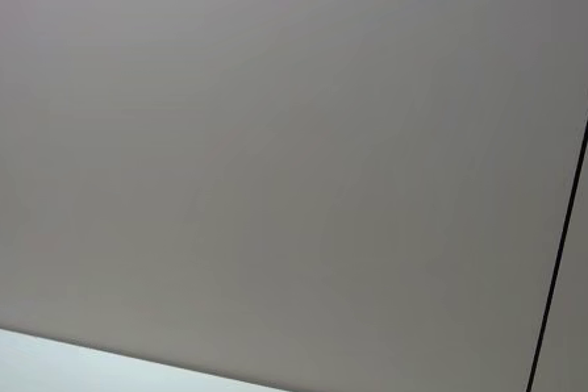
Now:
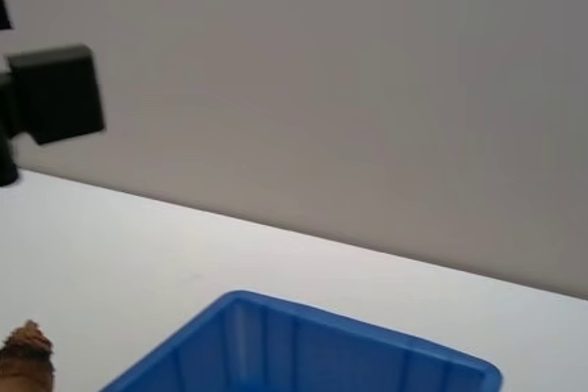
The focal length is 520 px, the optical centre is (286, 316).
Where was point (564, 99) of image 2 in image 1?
[323, 267]
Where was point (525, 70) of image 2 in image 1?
[295, 247]
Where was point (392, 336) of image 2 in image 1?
out of view
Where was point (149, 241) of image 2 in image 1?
[15, 376]
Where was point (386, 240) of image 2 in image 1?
[218, 366]
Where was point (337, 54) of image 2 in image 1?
[166, 229]
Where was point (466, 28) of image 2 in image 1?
[252, 217]
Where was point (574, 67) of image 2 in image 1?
[325, 247]
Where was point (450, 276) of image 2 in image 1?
out of view
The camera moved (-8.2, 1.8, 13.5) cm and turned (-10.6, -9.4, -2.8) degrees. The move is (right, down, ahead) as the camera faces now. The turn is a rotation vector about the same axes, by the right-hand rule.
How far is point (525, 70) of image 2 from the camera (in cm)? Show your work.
Same point in image 1: (295, 247)
Lens distortion: small
With the camera's turn undone = (295, 247) rotated by (10.6, 9.4, 2.8) degrees = (390, 146)
Shift in x = 390 - 525 = -135 px
Pixels from centre = 390 - 286 = 104 px
Depth = (focal length * move right - pixels from centre * move ahead) / shift = (520 * (-8.2) - 104 * 13.5) / (-135) = (-4264 - 1404) / (-135) = -5668 / (-135) = 42.0 cm
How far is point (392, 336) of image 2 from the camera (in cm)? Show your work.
Same point in image 1: out of view, so can't triangulate
Estimated depth: about 30.4 cm
